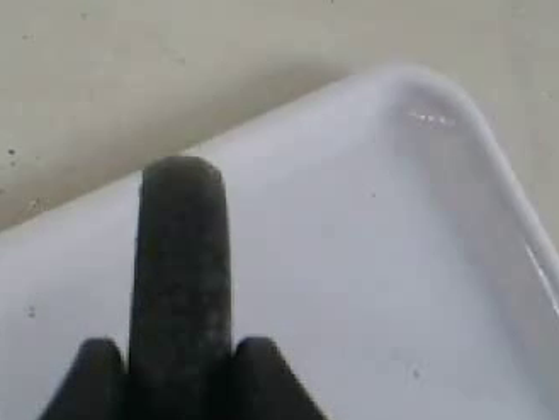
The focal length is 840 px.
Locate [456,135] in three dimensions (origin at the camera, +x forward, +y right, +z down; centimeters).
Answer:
(29.2, 5.9, -2.5)

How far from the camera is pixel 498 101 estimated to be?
31.0 centimetres

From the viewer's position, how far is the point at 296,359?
255mm

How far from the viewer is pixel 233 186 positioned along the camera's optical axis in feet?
0.843

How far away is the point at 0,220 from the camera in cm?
22.8

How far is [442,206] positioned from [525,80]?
0.066 m

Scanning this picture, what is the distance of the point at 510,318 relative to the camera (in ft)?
0.945

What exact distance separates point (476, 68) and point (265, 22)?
82 mm

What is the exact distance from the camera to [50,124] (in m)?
0.239

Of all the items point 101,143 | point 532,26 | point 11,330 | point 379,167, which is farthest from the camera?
point 532,26

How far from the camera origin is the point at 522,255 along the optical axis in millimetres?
293

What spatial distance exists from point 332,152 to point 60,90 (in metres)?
0.090

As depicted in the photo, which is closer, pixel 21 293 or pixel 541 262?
pixel 21 293

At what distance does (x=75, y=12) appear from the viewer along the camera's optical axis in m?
0.250

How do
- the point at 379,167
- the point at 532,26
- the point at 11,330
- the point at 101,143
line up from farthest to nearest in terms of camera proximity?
the point at 532,26 → the point at 379,167 → the point at 101,143 → the point at 11,330

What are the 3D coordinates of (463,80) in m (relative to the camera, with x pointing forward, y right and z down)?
(0.306, 0.064, -0.046)

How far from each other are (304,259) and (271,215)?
0.68 inches

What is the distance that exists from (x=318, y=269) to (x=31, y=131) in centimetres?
9.7

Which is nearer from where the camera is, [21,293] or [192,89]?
[21,293]

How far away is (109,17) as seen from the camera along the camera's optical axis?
25.5 cm

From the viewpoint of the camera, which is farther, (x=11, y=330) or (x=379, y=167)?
(x=379, y=167)

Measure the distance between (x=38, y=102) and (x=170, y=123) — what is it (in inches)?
1.61

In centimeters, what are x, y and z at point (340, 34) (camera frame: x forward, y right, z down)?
(28.9, 2.1, -6.0)
